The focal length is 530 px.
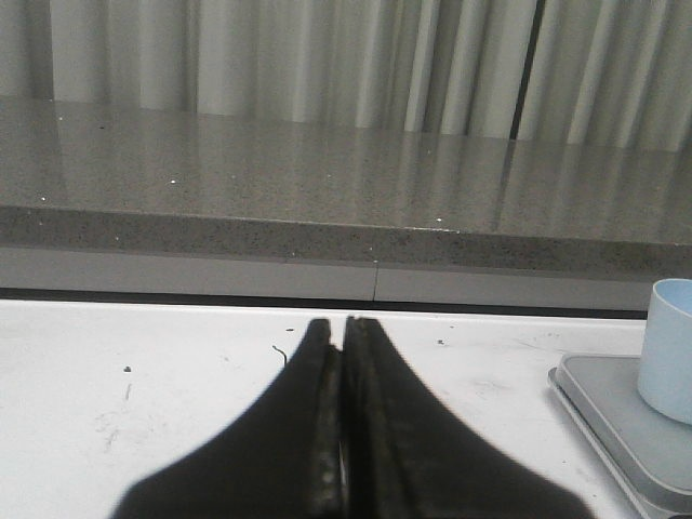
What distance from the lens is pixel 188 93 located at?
3.456 ft

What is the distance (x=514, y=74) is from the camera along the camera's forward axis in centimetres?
102.4

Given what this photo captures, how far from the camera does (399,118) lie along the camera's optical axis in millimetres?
1096

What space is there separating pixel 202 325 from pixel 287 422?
454 mm

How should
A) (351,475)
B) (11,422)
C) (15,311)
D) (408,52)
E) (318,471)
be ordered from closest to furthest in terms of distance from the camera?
1. (318,471)
2. (351,475)
3. (11,422)
4. (15,311)
5. (408,52)

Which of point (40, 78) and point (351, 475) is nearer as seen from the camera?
point (351, 475)

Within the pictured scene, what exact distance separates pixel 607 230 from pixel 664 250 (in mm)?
58

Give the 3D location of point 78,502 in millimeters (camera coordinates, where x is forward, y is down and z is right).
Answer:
(310, 155, -156)

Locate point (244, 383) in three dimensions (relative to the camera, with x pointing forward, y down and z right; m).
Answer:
(0.427, 0.119, -0.082)

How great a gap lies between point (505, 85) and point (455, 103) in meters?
0.10

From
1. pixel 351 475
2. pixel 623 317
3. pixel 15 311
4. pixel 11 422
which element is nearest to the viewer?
pixel 351 475

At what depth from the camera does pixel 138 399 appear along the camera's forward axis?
1.308 ft

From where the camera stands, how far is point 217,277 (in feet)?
1.77

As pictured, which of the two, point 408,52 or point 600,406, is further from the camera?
point 408,52

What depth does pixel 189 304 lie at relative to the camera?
1.772 feet

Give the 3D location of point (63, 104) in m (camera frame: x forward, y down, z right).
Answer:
(1.003, -0.246, -0.532)

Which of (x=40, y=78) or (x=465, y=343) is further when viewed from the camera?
(x=40, y=78)

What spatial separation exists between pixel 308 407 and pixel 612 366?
0.42m

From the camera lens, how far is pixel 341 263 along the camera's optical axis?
54.3cm

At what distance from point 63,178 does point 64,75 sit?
1.770 feet

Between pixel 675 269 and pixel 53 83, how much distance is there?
1070mm

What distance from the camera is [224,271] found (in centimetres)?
53.8

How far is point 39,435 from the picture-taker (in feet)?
1.17
